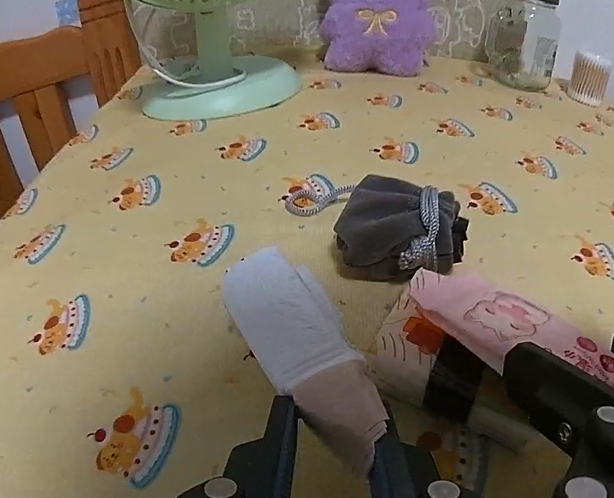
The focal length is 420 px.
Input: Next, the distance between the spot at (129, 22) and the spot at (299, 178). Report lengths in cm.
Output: About 43 cm.
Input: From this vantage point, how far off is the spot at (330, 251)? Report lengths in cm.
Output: About 22 cm.
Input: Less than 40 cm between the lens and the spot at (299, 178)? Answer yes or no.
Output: Yes.
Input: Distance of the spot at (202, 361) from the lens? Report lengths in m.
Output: About 0.17 m.
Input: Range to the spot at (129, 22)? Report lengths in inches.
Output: About 19 in.
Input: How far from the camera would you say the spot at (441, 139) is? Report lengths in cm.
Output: About 32 cm.
